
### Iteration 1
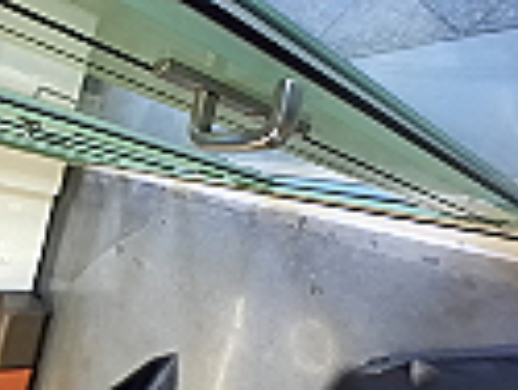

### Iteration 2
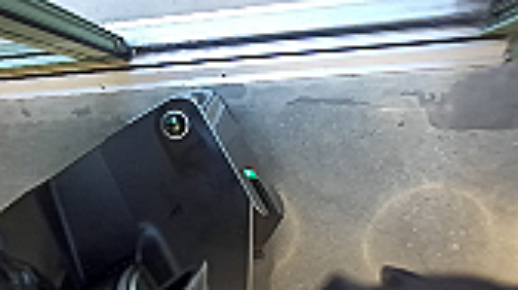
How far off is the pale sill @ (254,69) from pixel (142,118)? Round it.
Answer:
0.3 m
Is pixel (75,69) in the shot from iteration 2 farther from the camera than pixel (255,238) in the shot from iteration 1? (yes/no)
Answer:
no
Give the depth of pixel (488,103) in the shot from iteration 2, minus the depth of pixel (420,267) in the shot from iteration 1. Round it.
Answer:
-0.6 m
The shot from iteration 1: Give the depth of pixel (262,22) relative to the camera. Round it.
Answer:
0.3 m
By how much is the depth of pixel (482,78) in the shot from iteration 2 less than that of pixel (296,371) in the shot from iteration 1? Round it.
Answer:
0.9 m
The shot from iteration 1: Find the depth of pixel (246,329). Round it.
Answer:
1.8 m
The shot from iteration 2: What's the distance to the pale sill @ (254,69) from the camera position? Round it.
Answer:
0.7 m
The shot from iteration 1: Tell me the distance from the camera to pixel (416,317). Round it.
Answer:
1.2 m
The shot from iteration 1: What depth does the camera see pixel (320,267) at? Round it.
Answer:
1.6 m
